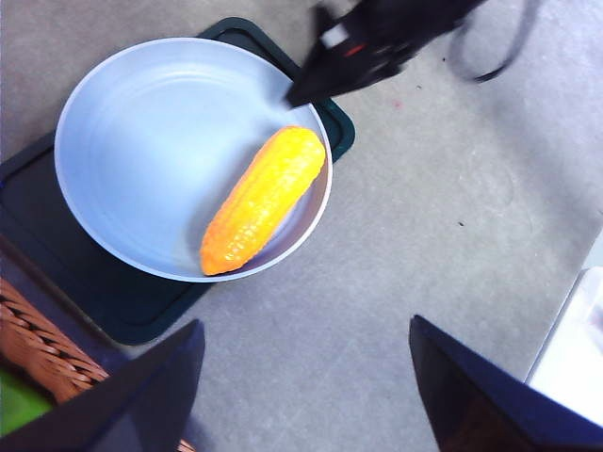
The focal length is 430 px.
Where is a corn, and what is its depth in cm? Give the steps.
Pixel: (263, 199)
Endpoints: (204, 274), (312, 131)
Apparent size = √((312 − 204)² + (274 − 131)²) = 179 px
Actual size ≈ 13.6 cm
Distance from the camera = focal length × actual size / apparent size = 430 × 13.6 / 179 = 32.7 cm
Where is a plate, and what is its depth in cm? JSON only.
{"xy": [140, 122], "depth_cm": 34.7}
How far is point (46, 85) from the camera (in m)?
0.34
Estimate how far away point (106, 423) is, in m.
0.07
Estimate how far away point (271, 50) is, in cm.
40.3
